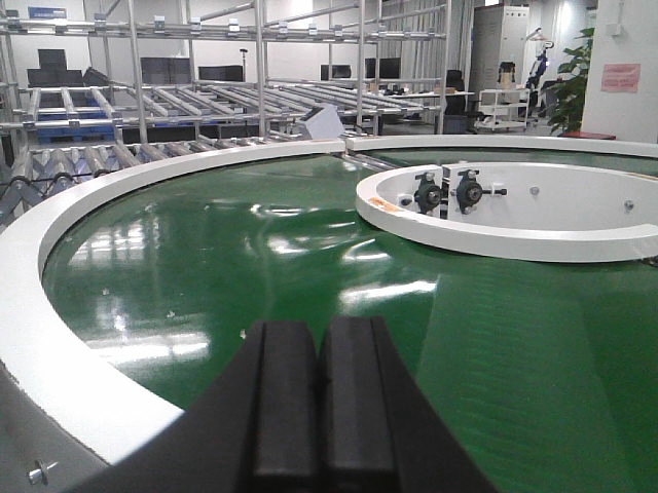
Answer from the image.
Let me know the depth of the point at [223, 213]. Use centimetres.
Somewhere near 92.8 centimetres.
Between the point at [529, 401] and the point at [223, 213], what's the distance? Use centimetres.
The distance is about 64.6 centimetres.
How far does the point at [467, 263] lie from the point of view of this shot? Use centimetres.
Depth: 68.1 centimetres.
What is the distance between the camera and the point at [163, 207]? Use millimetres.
The point at [163, 207] sits about 961 millimetres away.
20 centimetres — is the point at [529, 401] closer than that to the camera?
No
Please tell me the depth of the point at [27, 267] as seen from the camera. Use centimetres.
Depth: 57.0 centimetres.
